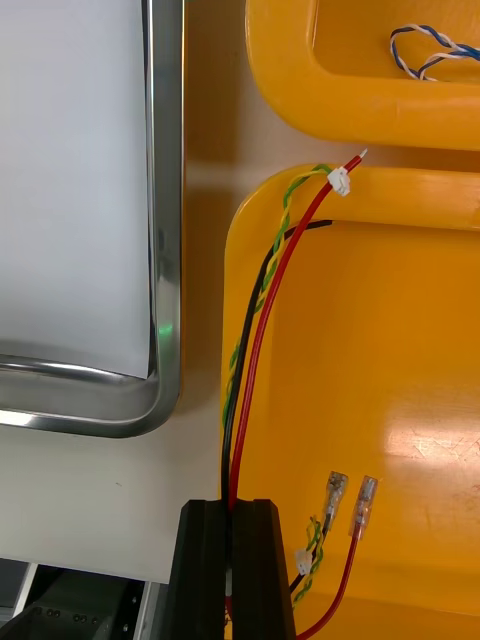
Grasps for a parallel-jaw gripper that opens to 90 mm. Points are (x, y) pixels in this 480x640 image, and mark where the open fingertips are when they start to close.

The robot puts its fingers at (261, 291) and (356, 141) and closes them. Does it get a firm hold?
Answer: No

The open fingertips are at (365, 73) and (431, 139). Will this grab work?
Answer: No

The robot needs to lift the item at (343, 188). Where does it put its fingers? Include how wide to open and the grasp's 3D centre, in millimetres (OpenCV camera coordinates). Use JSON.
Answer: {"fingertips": [[265, 194], [339, 250]], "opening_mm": 27, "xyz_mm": [20, -27, 112]}

